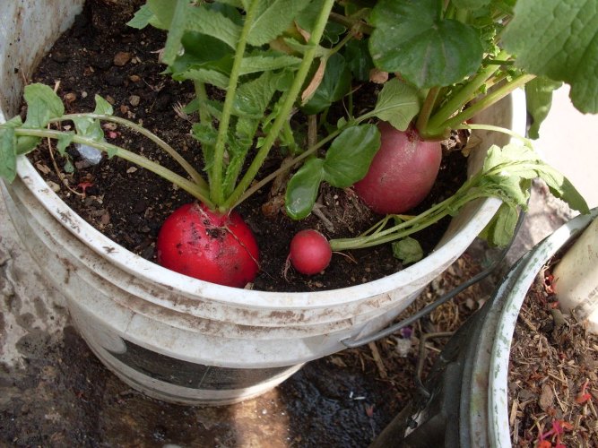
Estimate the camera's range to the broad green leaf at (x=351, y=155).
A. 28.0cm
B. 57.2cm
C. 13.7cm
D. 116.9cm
B
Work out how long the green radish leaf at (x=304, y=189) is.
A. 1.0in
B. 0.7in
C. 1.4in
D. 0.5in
C
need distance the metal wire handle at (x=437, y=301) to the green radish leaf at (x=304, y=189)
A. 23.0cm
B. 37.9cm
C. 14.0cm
C
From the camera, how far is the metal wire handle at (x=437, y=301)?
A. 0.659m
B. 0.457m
A
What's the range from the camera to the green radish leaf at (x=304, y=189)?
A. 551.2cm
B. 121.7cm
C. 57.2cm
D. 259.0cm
C
